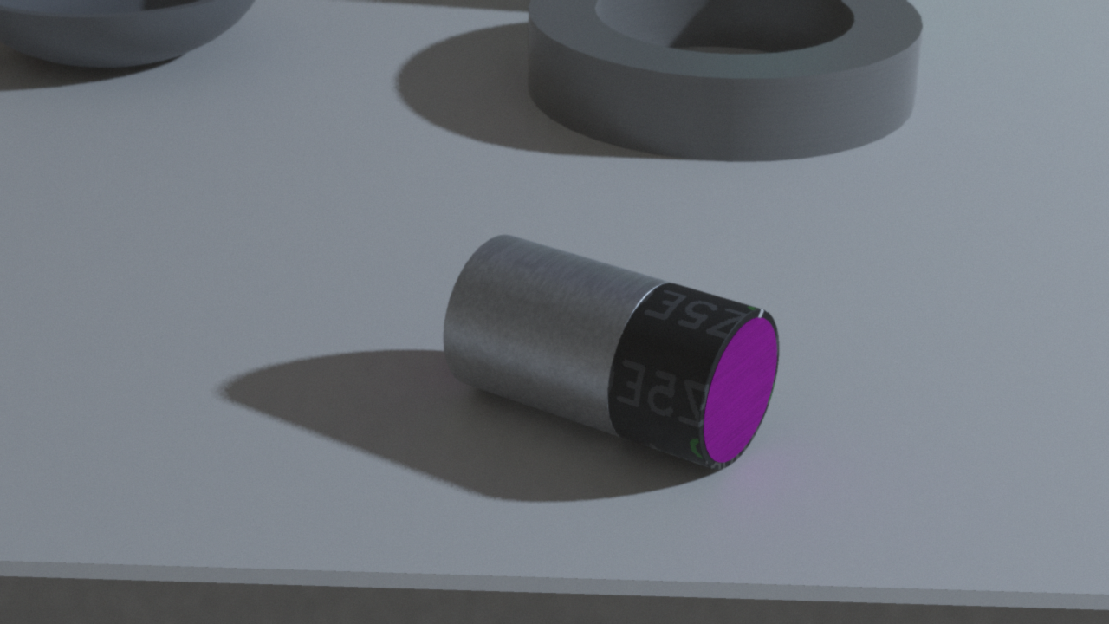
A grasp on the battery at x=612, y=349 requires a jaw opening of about 1.3 inches.
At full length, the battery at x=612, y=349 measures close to 2.7 inches.
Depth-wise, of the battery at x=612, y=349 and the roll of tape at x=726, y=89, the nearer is the battery.
